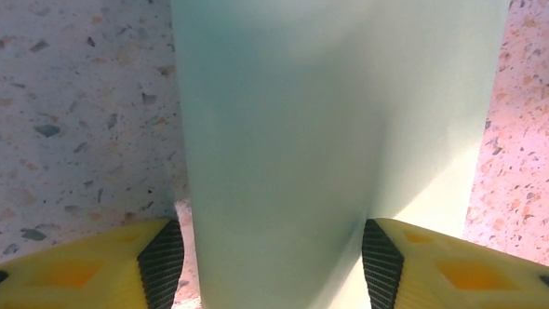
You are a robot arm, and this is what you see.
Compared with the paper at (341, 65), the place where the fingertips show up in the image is lower.
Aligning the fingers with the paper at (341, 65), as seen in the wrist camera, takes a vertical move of 4 cm up.
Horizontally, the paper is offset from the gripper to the right.
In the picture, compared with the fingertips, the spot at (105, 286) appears lower.
